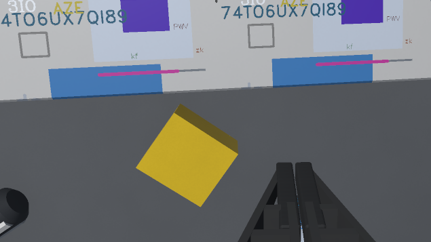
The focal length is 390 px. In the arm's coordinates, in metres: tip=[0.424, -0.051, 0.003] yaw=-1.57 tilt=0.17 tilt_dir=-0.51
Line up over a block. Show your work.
Block: pixel (189, 155)
Going straight down, the gripper lands at: (272, 122)
Offset right in the image: about -0.042 m
Offset up in the image: about -0.009 m
Image right, in the arm's axes = (cos(yaw), sin(yaw)) = (cos(-1.57), sin(-1.57)) = (0.001, -1.000)
Image up, in the arm's axes = (-sin(yaw), cos(yaw)) = (1.000, 0.001)
Move = offset right * image right + offset up * image up = -0.042 * (0.001, -1.000) + (-0.009) * (1.000, 0.001) = (-0.009, 0.042) m
New position = tip + move = (0.424, -0.051) + (-0.009, 0.042) = (0.415, -0.009) m
Distance to move = sqrt((-0.009)^2 + 0.042^2) = 0.043 m
Lined up before moving (within 0.02 m)? 0.043 >= 0.02, so no
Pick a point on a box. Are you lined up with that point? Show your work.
Box: pixel (238, 2)
Going straight down, the gripper lands at: (272, 122)
Offset right in the image: about -0.019 m
Offset up in the image: about 0.059 m
Image right, in the arm's axes = (cos(yaw), sin(yaw)) = (cos(-1.57), sin(-1.57)) = (0.001, -1.000)
Image up, in the arm's axes = (-sin(yaw), cos(yaw)) = (1.000, 0.001)
Move = offset right * image right + offset up * image up = -0.019 * (0.001, -1.000) + 0.059 * (1.000, 0.001) = (0.059, 0.019) m
New position = tip + move = (0.424, -0.051) + (0.059, 0.019) = (0.483, -0.032) m
Distance to move = sqrt(0.059^2 + 0.019^2) = 0.062 m
Lined up (within 0.02 m)? 0.062 >= 0.02, so no
